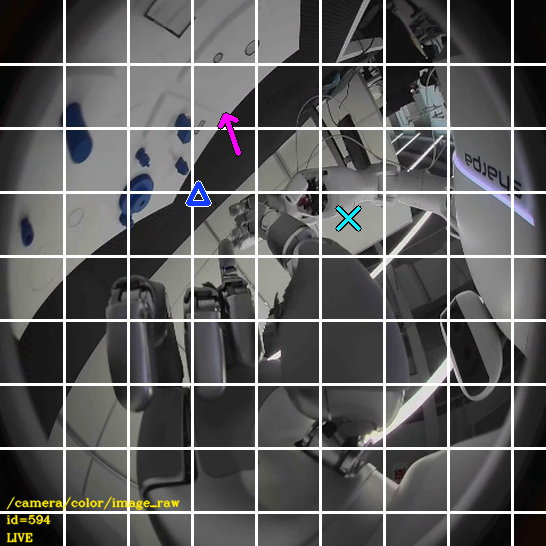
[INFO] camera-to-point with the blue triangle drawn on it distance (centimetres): 50.7
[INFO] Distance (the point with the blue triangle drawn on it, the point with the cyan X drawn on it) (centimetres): 138.8
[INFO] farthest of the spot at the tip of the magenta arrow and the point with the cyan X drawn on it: point with the cyan X drawn on it
